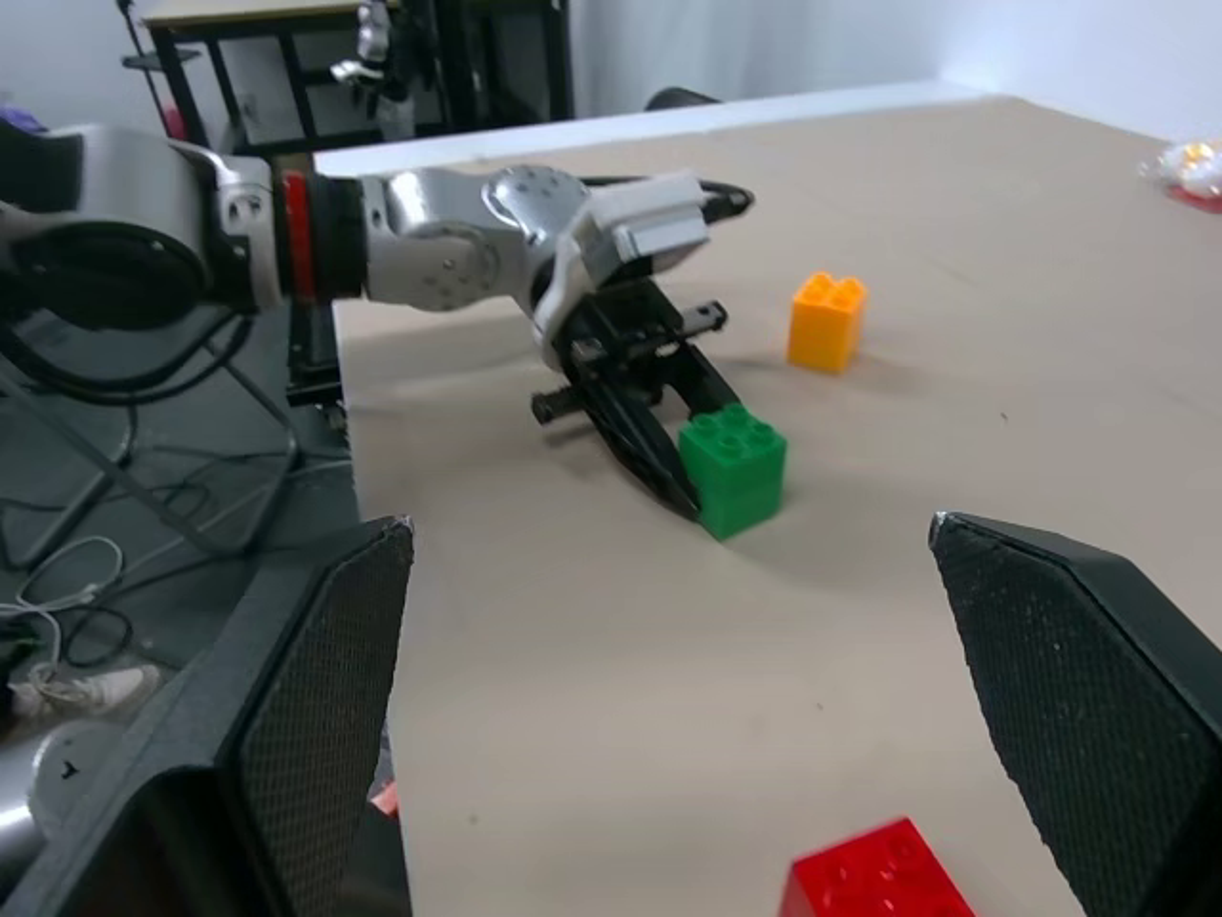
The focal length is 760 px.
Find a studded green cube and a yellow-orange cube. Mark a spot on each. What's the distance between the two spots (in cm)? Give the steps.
Studded green cube: at (732, 453), depth ≈ 28.0 cm
Yellow-orange cube: at (825, 325), depth ≈ 37.0 cm
Offset in the image plane ≈ 8.8 cm
Depth offset = 37.0 - 28.0 = 9.0 cm
Total distance = sqrt(offset in the image plane^2 + depth offset^2) = sqrt(8.8^2 + 9.0^2) = 12.6 cm
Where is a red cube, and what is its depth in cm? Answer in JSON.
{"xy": [884, 874], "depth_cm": 16.0}
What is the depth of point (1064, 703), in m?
0.074
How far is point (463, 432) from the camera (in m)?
0.354
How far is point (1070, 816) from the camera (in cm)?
7.3
